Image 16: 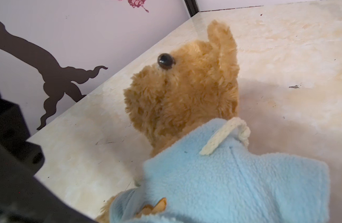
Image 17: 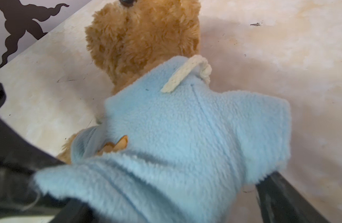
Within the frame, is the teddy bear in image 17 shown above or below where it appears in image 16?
above
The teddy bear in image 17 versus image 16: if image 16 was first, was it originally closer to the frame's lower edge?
yes
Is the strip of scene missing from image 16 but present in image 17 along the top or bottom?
bottom
